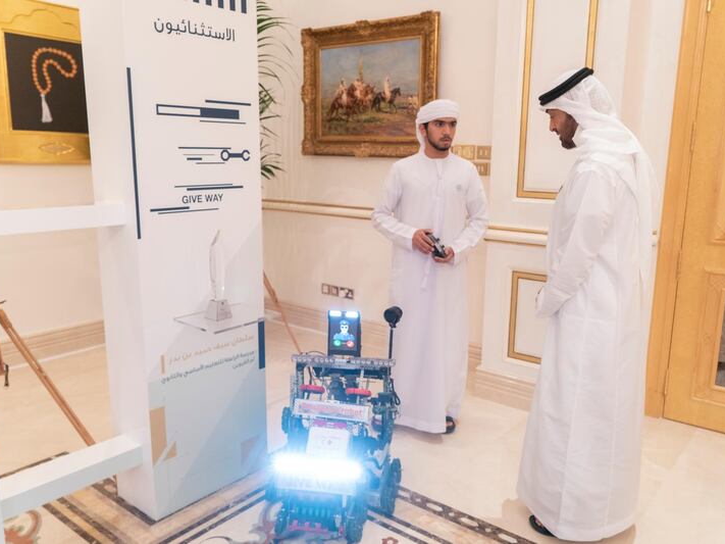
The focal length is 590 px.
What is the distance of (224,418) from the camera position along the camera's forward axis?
8.35ft

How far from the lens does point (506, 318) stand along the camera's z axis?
136 inches

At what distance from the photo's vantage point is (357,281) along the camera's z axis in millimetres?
4530

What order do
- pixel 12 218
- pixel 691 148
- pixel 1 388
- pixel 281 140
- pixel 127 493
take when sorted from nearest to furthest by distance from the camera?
pixel 12 218
pixel 127 493
pixel 691 148
pixel 1 388
pixel 281 140

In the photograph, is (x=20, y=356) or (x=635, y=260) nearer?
(x=635, y=260)

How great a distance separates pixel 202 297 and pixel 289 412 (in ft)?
1.88

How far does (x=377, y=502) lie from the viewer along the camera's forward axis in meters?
2.47

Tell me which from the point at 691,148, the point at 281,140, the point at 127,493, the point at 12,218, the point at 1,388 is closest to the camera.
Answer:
the point at 12,218

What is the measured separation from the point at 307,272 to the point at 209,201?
99.8 inches

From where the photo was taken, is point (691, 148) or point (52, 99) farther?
point (52, 99)

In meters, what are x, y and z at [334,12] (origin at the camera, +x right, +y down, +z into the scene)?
(-0.20, -1.89, 4.33)

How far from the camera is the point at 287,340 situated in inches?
184

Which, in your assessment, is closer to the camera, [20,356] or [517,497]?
[517,497]

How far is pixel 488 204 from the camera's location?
11.6ft

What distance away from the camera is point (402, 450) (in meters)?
2.95

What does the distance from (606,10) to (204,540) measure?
2988 mm

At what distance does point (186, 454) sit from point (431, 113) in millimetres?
1897

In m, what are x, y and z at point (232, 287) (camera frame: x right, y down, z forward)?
(-0.54, 0.06, 2.49)

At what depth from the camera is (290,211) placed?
489 centimetres

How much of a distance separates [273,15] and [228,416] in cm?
336

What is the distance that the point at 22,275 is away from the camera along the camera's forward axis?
13.2ft

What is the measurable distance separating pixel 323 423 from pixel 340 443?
0.34ft

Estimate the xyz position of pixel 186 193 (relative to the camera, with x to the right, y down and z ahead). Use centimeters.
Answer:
(-67, -30, 228)
